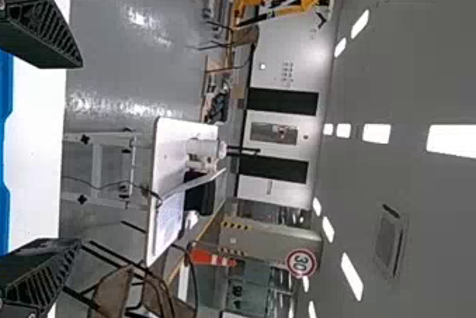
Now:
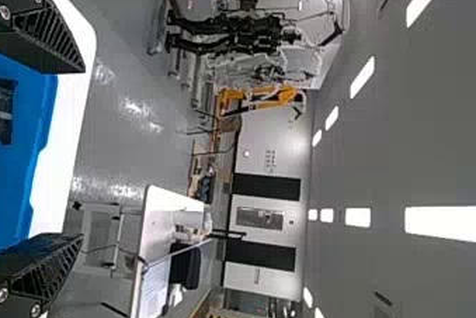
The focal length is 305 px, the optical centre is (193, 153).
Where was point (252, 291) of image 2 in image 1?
[263, 201]
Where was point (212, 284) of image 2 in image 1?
[227, 196]
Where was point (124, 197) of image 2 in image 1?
[136, 121]
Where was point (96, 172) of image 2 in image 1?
[104, 97]
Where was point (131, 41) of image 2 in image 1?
out of view
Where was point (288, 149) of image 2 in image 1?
[307, 61]
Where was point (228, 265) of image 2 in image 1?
[241, 177]
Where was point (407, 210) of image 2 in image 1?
[432, 128]
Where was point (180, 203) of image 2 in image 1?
[193, 130]
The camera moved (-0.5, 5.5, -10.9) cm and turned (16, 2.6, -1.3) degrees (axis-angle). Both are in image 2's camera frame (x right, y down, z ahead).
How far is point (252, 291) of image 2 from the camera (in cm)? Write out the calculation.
Same point in image 1: (263, 201)
Lens distortion: small
Without the rotation = (263, 201) rotated by (-16, -2.6, 1.3) degrees = (252, 296)
Parallax in y = 296 - 291 = 5 px, too small to triangulate
Estimated depth ≈ 726.8 cm
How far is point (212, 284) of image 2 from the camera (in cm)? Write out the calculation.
Same point in image 1: (227, 196)
Lens distortion: small
Without the rotation = (227, 196) rotated by (-16, -2.6, 1.3) degrees = (213, 289)
Parallax in y = 289 - 284 = 5 px, too small to triangulate
Estimated depth ≈ 740.4 cm
